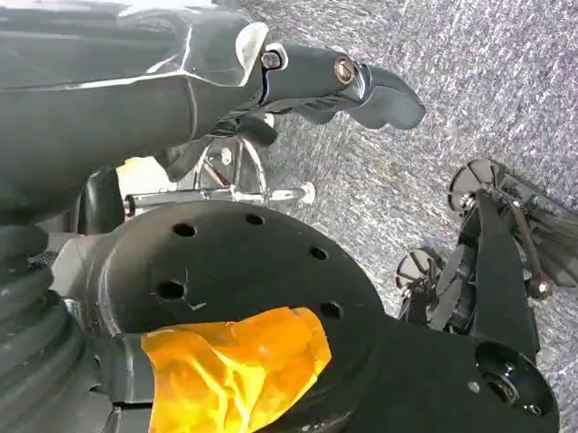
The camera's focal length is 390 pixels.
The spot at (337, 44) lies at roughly 44.0 cm from the camera.
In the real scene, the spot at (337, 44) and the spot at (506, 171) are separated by 23.6 cm, point to point.
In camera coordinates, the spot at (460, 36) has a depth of 34.7 cm.
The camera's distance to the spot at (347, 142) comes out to 45.2 cm.
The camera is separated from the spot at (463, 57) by 34.7 cm.
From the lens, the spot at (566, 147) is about 30.0 cm away.
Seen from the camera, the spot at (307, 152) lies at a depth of 49.7 cm.
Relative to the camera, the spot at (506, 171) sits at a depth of 33.3 cm.
